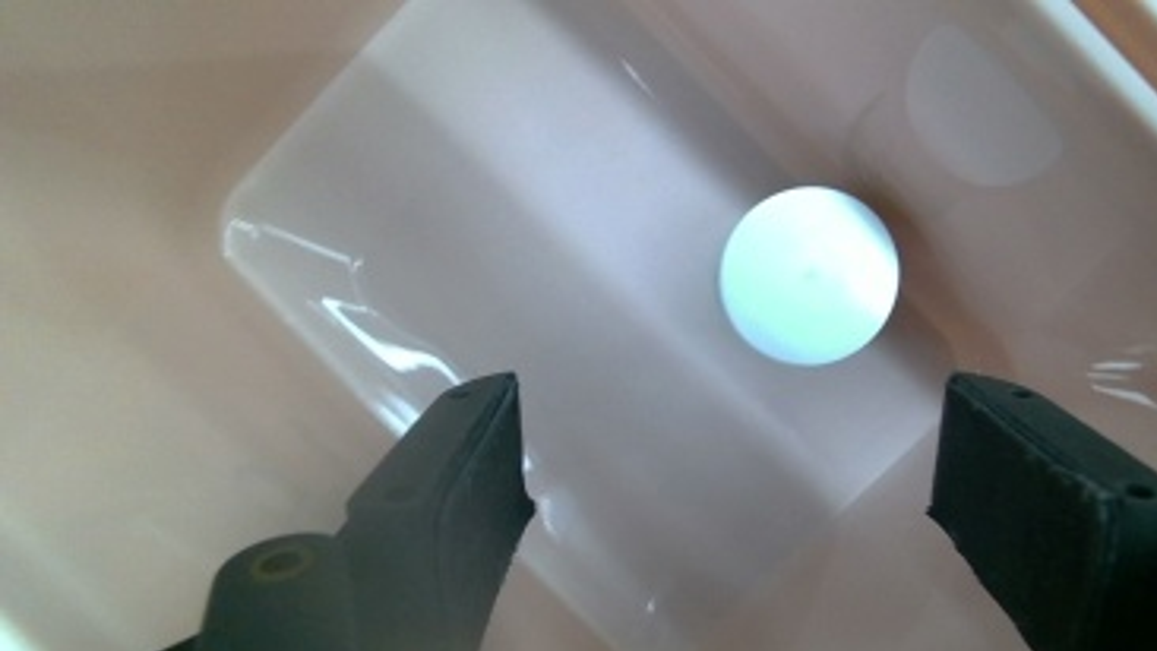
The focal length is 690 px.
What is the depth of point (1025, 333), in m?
0.173
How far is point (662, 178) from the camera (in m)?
0.208
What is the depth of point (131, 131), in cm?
17.4
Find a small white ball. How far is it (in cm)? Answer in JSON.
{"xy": [814, 276], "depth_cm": 15.4}
